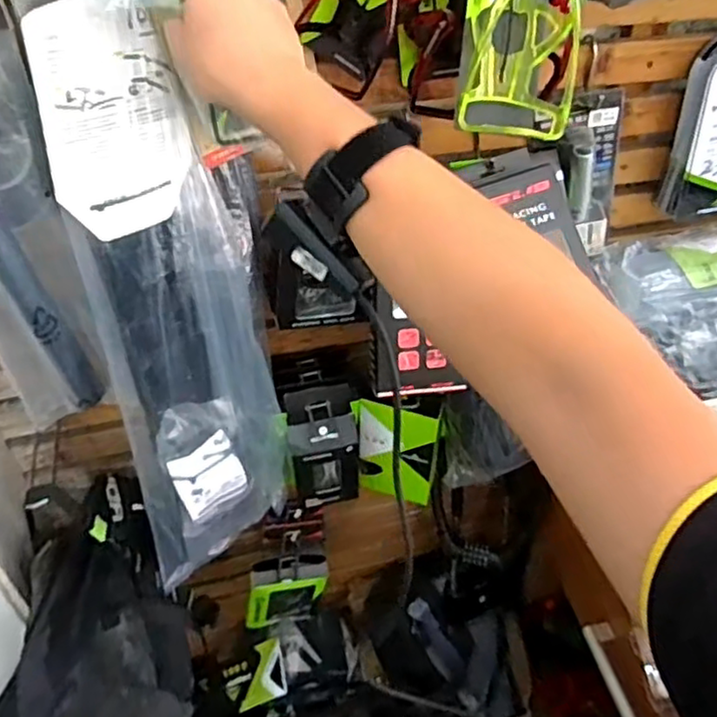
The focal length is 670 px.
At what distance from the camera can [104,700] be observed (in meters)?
0.738

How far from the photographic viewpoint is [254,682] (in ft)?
3.816

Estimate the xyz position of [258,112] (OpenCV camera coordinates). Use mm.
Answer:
(-55, -138, 364)

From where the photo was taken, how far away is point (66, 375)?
619 millimetres

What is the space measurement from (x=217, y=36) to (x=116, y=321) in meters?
0.297

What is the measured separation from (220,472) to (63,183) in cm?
34.0

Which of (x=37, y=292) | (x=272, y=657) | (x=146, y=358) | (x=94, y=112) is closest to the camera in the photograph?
(x=94, y=112)

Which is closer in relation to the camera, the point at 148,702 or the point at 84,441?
the point at 148,702

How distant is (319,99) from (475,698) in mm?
1124

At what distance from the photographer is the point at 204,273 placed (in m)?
0.609

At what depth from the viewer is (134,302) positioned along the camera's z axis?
0.579m

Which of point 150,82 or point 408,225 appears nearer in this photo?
point 408,225

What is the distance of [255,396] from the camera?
710 mm

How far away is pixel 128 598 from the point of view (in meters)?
0.782

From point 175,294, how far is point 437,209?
0.334 m

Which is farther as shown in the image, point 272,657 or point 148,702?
point 272,657

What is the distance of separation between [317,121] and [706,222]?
2.243 ft

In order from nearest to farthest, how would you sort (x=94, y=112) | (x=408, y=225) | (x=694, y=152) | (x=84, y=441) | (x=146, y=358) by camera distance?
1. (x=408, y=225)
2. (x=94, y=112)
3. (x=146, y=358)
4. (x=694, y=152)
5. (x=84, y=441)

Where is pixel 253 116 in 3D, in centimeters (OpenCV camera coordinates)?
(-5.9, -13.7, 36.8)

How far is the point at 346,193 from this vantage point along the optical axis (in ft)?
1.146

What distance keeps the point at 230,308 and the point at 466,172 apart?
27.3cm

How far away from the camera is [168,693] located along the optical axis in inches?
28.80

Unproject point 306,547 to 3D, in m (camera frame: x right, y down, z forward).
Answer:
(-0.070, 0.256, 0.982)
